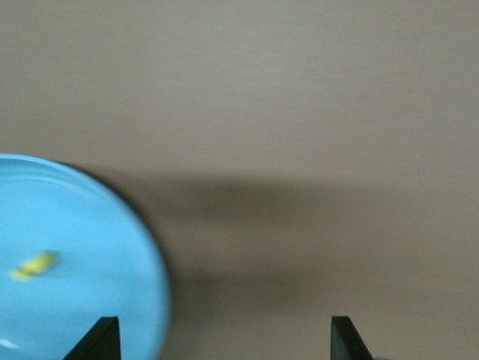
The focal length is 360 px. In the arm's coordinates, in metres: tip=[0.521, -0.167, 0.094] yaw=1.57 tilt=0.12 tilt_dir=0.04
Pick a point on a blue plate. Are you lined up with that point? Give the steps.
Blue plate: at (18, 206)
Where the gripper would land: (233, 244)
Error right in the image ≈ -0.149 m
Error up in the image ≈ 0.034 m
Image right, in the arm's axes = (cos(yaw), sin(yaw)) = (cos(1.57), sin(1.57)) = (0.001, 1.000)
Image up, in the arm's axes = (-sin(yaw), cos(yaw)) = (-1.000, 0.001)
Move = error right · image right + error up · image up = -0.149 · (0.001, 1.000) + 0.034 · (-1.000, 0.001) = (-0.034, -0.149) m
Target = tip + move = (0.521, -0.167) + (-0.034, -0.149) = (0.487, -0.316) m
Length of the move = √((-0.034)² + (-0.149)²) = 0.153 m
Lined up (within 0.02 m)? 0.153 ≥ 0.02, so no
